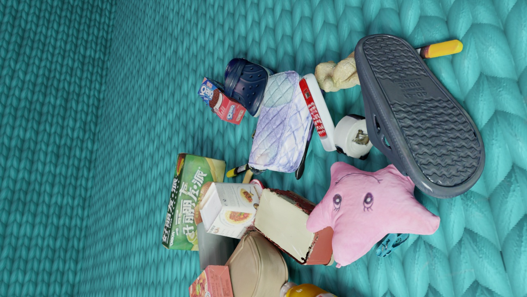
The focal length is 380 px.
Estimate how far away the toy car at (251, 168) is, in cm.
82.6
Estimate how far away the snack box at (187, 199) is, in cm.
96.6
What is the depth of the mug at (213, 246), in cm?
88.2
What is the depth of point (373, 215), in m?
0.479
